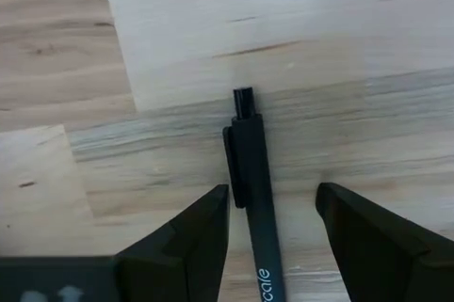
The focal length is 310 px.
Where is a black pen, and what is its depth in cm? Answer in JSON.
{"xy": [245, 135], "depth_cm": 10.0}
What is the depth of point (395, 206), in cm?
10.9
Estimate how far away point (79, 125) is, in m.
0.11
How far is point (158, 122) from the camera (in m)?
0.11
